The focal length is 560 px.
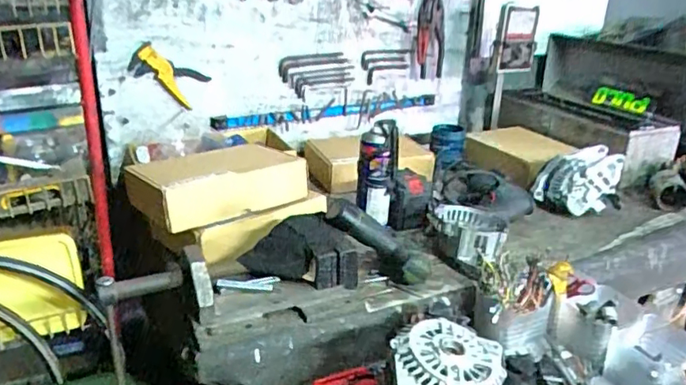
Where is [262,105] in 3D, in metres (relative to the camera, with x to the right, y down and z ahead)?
(-0.204, -0.222, 1.423)

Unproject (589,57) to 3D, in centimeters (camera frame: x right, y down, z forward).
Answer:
(71.4, -39.1, 162.2)

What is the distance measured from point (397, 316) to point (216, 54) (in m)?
0.770

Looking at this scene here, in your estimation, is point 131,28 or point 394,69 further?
point 394,69

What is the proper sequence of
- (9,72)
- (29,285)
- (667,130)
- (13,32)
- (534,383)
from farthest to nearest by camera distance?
(667,130) > (9,72) > (29,285) > (13,32) > (534,383)

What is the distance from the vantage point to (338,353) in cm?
85.0

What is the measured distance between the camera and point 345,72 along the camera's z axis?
4.860ft

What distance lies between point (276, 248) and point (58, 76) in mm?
660

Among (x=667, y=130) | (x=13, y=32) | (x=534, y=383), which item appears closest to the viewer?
(x=534, y=383)

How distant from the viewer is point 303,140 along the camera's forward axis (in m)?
1.513

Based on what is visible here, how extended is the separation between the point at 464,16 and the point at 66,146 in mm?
1075

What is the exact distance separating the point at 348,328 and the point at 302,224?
0.181 m

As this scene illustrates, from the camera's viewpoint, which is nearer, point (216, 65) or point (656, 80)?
point (216, 65)

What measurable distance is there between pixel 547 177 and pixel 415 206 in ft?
1.076

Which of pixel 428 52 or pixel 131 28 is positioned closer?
pixel 131 28

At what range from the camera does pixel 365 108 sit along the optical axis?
155.0 centimetres

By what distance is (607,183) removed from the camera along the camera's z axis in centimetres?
120.6

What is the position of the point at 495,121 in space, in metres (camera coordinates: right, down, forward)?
(0.542, -0.255, 1.993)

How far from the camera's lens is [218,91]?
1.342 metres

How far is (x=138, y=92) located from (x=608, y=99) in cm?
129.6

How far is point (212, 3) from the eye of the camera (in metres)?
1.263

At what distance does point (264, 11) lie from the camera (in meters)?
1.322

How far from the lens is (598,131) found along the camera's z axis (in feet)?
4.869
